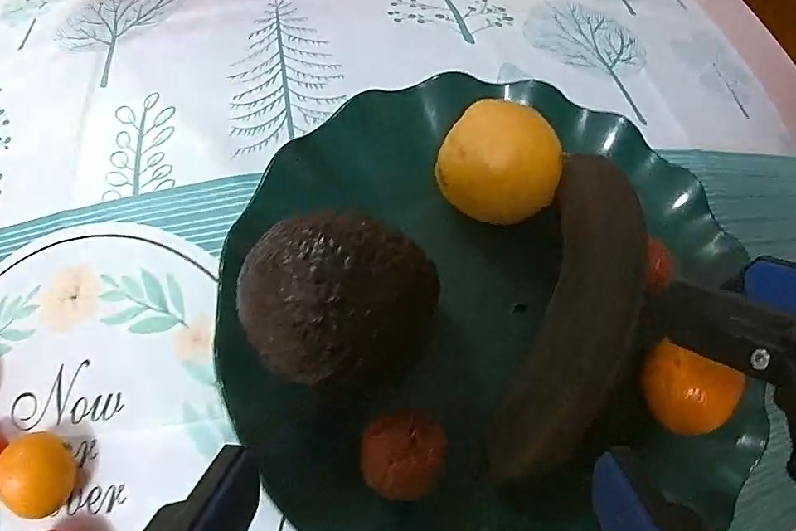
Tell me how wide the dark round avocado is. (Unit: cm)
6.5
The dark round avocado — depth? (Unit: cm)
14.8
